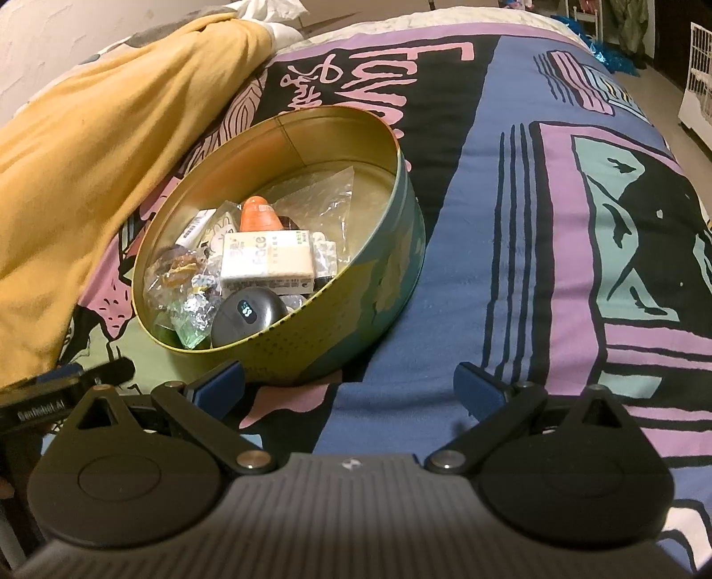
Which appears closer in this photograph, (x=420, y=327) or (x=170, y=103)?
(x=420, y=327)

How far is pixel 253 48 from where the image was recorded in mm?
633

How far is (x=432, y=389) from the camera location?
20.1cm

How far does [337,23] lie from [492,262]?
7.274 ft

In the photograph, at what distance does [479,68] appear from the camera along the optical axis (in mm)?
403

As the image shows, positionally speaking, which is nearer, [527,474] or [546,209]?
[527,474]

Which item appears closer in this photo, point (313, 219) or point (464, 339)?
point (464, 339)

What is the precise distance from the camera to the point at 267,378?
229mm

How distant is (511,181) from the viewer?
0.272m

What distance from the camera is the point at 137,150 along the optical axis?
44.3cm

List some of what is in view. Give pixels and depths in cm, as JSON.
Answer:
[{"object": "lit display", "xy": [247, 314], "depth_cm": 22.2}, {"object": "yellow blanket", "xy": [89, 129], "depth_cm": 36.5}, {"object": "bedspread", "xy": [556, 222], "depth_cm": 23.2}, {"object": "orange-capped tube", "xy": [260, 213], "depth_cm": 32.9}, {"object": "white tissue pack", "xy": [267, 260], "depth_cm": 25.6}, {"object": "round gold tin", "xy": [365, 285], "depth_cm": 20.6}]

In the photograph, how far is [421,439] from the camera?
189 millimetres

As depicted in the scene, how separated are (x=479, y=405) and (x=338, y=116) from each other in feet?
1.006

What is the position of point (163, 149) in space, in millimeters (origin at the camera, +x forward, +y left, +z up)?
(492, 338, 241)

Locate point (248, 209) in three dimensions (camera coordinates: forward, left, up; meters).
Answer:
(0.333, 0.109, 0.079)

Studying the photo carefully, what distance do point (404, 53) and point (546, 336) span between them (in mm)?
583

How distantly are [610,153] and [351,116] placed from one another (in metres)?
0.278

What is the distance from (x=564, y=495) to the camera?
0.127 ft
